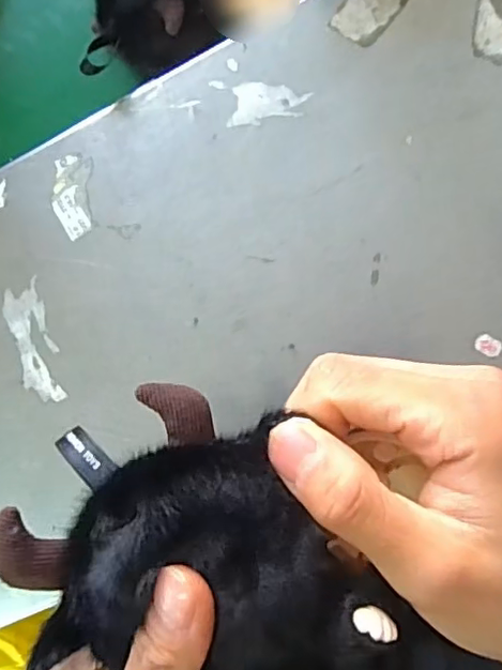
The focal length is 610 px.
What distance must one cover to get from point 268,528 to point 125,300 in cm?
19.2

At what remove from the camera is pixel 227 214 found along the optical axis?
0.33m

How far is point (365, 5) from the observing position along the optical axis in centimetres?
32.8

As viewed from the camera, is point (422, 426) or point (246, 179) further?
point (246, 179)

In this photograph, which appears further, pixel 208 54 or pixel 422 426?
pixel 208 54

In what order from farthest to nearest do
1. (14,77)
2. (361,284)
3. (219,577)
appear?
(14,77), (361,284), (219,577)

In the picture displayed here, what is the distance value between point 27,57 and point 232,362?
0.775 ft

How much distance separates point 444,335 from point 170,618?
0.20 m

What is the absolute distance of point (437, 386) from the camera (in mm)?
181

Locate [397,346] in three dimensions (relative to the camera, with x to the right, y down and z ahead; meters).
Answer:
(0.075, 0.006, 0.317)

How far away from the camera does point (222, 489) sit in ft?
0.59

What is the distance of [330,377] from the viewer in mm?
191

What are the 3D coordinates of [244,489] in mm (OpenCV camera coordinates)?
(-2, 47, 184)

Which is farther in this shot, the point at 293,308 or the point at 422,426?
the point at 293,308

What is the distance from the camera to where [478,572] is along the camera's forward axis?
0.560 ft

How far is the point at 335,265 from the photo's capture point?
1.060 feet

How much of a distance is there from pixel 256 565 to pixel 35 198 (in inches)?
10.22

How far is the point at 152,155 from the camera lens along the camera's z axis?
341 mm

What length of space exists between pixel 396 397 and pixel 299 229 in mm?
163

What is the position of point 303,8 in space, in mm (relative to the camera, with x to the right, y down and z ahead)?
(27, -173, 334)

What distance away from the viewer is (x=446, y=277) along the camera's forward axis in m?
0.32

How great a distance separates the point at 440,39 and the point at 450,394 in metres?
0.23

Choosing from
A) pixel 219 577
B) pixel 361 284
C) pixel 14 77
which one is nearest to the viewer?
pixel 219 577
